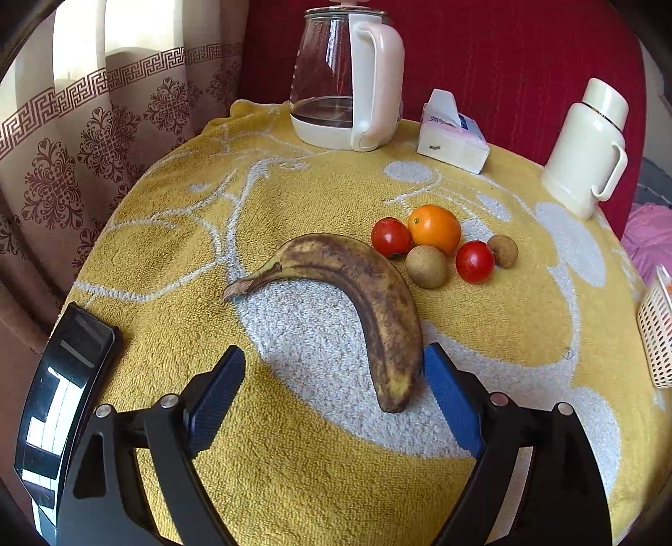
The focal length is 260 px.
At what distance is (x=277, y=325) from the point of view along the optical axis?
0.457 feet

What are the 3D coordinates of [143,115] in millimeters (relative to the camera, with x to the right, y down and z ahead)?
(-426, -361, 374)

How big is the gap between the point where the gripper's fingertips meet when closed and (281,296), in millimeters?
44

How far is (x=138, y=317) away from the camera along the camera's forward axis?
0.13m

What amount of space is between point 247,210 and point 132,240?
10.6cm

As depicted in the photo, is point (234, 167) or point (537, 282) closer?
point (537, 282)

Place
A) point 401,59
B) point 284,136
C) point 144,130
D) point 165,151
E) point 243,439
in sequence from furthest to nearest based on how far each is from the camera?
1. point 165,151
2. point 144,130
3. point 284,136
4. point 401,59
5. point 243,439

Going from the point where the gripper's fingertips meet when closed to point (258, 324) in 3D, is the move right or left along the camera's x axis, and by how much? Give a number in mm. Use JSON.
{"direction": "left", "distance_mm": 42}

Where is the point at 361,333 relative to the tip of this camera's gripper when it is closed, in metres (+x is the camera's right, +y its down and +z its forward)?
(0.016, -0.004, 0.009)

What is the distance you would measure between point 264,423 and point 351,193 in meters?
0.18

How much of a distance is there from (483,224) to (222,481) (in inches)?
10.44

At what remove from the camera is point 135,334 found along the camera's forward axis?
0.12 m

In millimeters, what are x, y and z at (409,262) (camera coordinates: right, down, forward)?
(47, -9, 156)

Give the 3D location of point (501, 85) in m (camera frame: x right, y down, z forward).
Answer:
(0.542, -0.619, 0.522)

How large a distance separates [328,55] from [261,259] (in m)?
0.24

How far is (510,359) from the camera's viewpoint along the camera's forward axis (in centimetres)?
13.0

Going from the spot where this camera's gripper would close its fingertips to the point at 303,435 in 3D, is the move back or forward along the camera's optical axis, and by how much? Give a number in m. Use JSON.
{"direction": "back", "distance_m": 0.027}

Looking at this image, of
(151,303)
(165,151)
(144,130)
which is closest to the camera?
(151,303)

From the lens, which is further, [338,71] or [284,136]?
[284,136]

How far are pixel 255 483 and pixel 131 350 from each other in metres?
0.10

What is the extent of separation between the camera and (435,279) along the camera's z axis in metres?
0.15

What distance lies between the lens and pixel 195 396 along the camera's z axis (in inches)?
2.82

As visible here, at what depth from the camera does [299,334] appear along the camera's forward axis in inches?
5.40

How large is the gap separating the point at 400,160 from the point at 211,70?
25.14 inches

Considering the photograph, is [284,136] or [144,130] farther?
[144,130]

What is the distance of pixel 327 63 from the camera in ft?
0.71

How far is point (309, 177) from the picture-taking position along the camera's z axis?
228 millimetres
